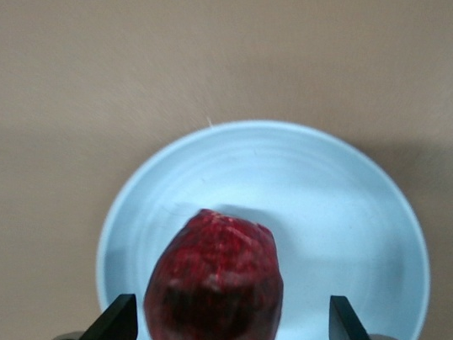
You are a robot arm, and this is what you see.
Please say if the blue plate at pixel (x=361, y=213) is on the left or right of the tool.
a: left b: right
b
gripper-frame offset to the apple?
5 mm to the left, 20 mm up, 28 mm back
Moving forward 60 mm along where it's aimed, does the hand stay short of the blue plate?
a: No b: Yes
a
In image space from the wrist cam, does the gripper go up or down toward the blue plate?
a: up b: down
a
